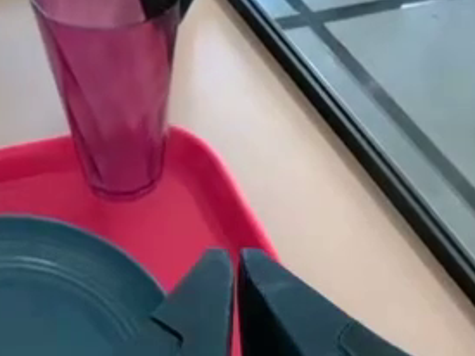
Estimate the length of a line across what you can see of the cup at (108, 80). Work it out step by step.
True span ≈ 7.1 cm
Endpoints: (60, 95), (171, 62)
Span in the image = √((171 − 60)² + (95 − 62)²) = 116 px
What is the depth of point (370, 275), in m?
0.476
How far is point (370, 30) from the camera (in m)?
2.170
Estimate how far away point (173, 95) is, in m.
0.559
